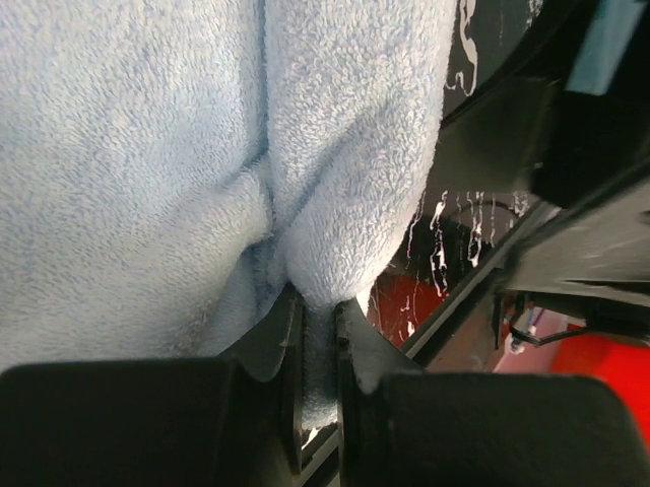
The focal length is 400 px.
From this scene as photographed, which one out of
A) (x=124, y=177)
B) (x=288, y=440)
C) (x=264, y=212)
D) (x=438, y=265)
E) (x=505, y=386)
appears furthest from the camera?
(x=438, y=265)

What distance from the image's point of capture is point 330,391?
12.9 cm

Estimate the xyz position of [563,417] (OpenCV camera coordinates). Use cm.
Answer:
(1.9, 1.3, 3.1)

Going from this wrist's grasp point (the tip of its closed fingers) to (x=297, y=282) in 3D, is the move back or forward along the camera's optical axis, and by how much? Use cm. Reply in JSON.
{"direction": "back", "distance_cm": 2.3}

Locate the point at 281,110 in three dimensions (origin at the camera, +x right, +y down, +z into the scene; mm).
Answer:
(-14, -43, 124)

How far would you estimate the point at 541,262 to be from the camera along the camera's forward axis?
10.1cm

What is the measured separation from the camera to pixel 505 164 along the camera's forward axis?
7.35 inches

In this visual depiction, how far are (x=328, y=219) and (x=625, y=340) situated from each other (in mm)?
397

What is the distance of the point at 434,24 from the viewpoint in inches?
4.73

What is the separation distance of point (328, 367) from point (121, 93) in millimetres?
100

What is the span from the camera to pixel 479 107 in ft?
0.557

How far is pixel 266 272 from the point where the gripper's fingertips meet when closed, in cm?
2.3

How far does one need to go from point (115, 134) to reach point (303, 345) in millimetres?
78

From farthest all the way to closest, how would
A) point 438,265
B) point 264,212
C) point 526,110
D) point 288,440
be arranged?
point 438,265 → point 526,110 → point 264,212 → point 288,440

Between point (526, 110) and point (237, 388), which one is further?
point (526, 110)

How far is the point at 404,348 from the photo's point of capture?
0.278m

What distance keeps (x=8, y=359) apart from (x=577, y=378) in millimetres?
119

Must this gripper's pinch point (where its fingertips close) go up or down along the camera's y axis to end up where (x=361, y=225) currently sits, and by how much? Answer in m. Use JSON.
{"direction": "up", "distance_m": 0.026}

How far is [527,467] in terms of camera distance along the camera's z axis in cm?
2.9

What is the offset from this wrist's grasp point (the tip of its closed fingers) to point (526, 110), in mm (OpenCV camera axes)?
(91, -80, 25)

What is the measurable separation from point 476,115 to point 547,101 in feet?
0.113

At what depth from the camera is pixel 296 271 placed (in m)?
0.125

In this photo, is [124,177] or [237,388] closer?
[237,388]

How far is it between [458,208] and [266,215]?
19.7 centimetres

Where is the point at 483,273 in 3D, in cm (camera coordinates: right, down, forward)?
(14.7, 2.4, 36.8)

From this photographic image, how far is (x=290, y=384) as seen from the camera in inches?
3.08

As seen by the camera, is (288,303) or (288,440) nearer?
(288,440)
